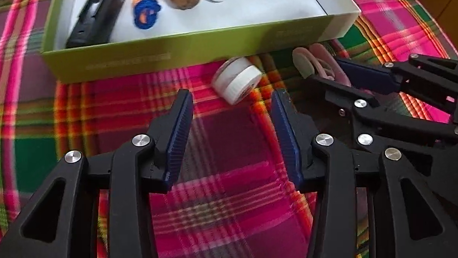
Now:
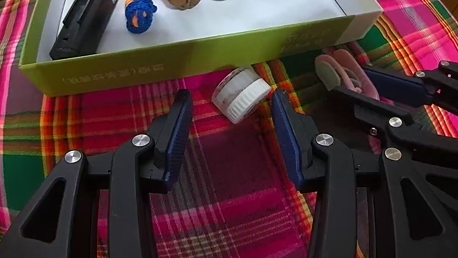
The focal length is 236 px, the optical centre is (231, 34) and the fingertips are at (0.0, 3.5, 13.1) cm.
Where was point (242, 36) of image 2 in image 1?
[236, 30]
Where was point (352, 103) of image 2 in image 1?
[325, 89]
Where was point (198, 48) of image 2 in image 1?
[198, 40]
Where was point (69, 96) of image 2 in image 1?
[81, 83]
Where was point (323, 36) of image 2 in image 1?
[307, 33]
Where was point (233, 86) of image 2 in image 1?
[230, 71]
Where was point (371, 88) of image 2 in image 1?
[342, 77]
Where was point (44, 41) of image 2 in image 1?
[60, 33]
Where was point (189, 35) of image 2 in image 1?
[190, 29]
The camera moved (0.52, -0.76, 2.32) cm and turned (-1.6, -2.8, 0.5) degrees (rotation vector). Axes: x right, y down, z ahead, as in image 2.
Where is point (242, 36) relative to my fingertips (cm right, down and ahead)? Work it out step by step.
Same point in image 1: (236, 30)
Lens distortion: too large to triangulate
Estimated depth ≈ 11.7 cm
Right of the camera = (x − centre x) × depth ÷ focal length = (242 − 231) × 11.7 ÷ 236 = 0.5 cm
Down from the camera = (y − centre y) × depth ÷ focal length = (36 − 34) × 11.7 ÷ 236 = 0.1 cm
From the fingertips = (right, down, depth) − fingertips = (0.5, 0.1, 11.7) − (0.0, 3.5, 13.1) = (0.5, -3.4, -1.4) cm
Between the fingers? no
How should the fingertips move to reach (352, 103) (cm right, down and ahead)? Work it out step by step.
Same point in image 1: (325, 89)
Lens distortion: too large to triangulate
Estimated depth ≈ 11.5 cm
Right of the camera ≈ 6.7 cm
Down from the camera ≈ 3.8 cm
From the fingertips = (right, down, depth) − fingertips = (6.7, 3.8, 11.5) − (0.0, 3.5, 13.1) = (6.7, 0.3, -1.6) cm
Between the fingers? no
